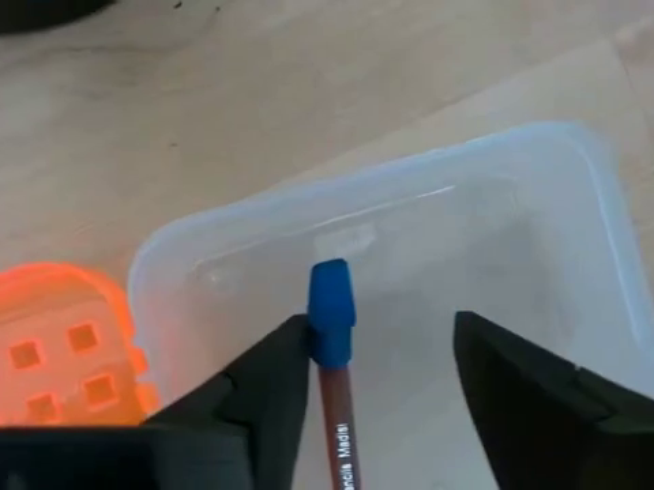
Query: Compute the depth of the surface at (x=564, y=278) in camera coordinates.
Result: 15.2 cm
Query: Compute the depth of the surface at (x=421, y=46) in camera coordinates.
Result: 14.8 cm
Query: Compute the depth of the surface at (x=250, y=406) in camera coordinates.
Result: 6.3 cm
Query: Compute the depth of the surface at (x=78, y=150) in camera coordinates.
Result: 13.7 cm
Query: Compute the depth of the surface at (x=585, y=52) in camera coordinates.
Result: 15.5 cm
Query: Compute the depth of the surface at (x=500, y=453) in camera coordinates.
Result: 8.2 cm
